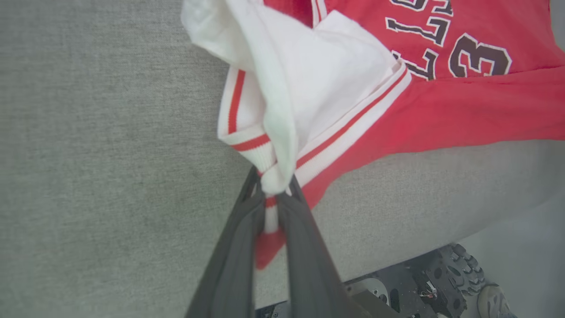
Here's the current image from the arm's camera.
> So is the surface at (518, 191) further from the camera than 0.11 m, would you say?
Yes
> How far away from the viewer does the surface at (335, 204) sit? Measure in metres. Digits only.
0.172
> Is the gap between the camera and the surface at (60, 145) smaller than 0.2 m?
Yes
> Looking at this photo, what's the depth of the surface at (467, 166)? Measure in metres. Digits only.
0.219
> how far is it the surface at (60, 145) to the surface at (467, 166)
Measure in metres. Digits only.
0.337
> From the camera, how far is the surface at (507, 174)? Measure in metres. Digits only.
0.243
